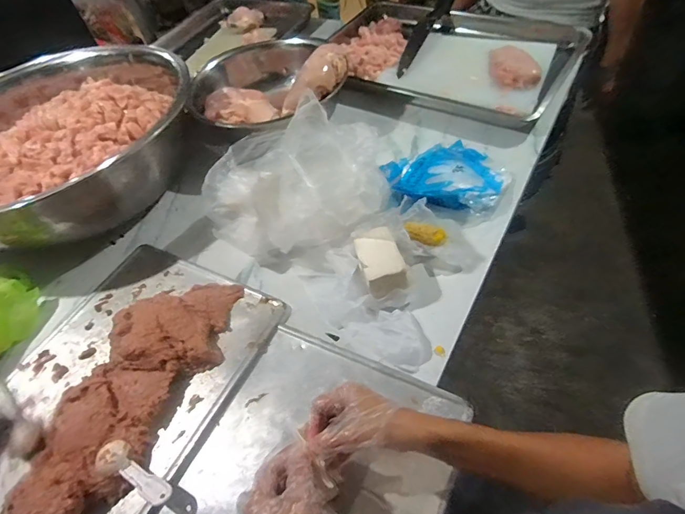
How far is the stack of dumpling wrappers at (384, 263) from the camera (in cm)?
57.7
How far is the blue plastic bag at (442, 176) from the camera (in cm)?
70.7
